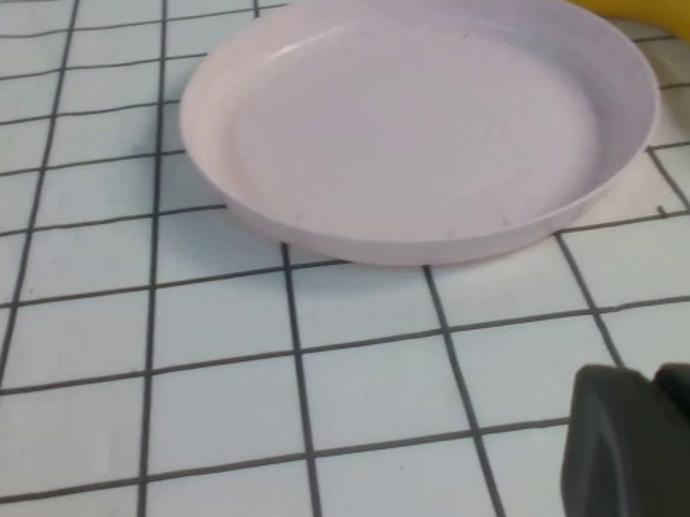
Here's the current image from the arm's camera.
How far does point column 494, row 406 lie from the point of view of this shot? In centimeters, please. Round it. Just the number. 27
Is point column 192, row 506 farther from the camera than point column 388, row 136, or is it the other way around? point column 388, row 136
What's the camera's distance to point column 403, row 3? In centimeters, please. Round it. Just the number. 43
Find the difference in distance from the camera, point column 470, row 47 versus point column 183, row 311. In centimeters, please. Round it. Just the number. 11
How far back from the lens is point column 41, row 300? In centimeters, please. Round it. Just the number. 31
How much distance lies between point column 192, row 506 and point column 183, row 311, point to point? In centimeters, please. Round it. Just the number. 8
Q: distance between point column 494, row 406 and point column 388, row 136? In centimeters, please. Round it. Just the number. 14
